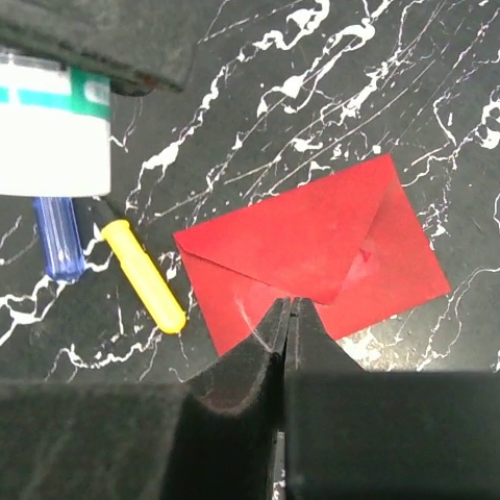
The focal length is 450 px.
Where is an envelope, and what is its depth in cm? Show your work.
Pixel: (327, 244)
Endpoints: (200, 307), (419, 224)
Apparent size = √((419 - 200)² + (307 - 224)²) = 234 px
Real size ≈ 16.3 cm
Depth = focal length × real size / apparent size = 450 × 16.3 / 234 = 31.3 cm
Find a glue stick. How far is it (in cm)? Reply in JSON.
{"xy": [32, 103], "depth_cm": 5.8}
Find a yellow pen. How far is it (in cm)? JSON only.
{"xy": [136, 265], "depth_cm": 29.0}
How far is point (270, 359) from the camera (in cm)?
9.1
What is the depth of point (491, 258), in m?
0.328
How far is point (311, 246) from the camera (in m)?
0.314
